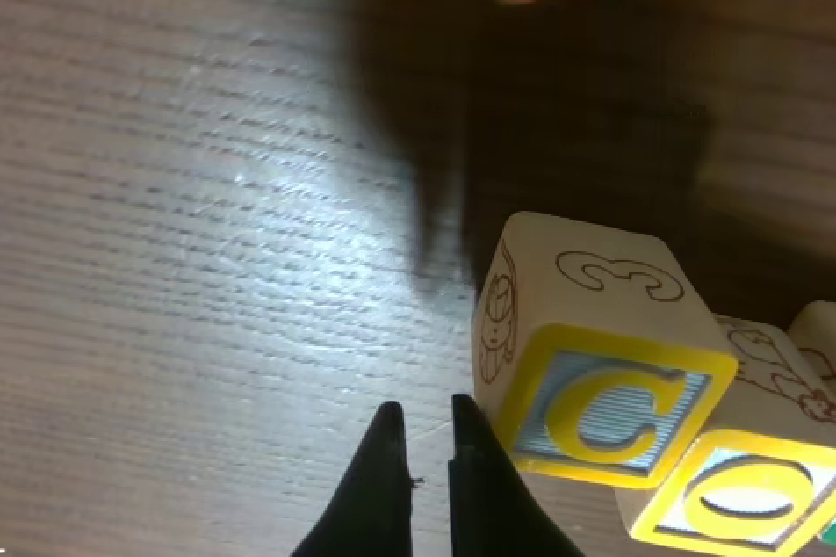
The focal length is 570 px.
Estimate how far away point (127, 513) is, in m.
0.151
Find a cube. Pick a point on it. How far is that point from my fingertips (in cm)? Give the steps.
Where the fingertips would meet: at (410, 447), depth ≈ 9.5 cm
Cube: at (603, 361), depth ≈ 7.5 cm
Forward = object depth − fingertip depth = 7.5 − 9.5 = -2.0 cm
Right of the fingertips ≈ 2.5 cm
Down from the fingertips ≈ -1.9 cm
Total distance = √(forward² + right² + down²) = √((-2.0)² + 2.5² + (-1.9)²) = 3.7 cm
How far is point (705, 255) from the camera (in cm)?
10.2
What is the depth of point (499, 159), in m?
0.095
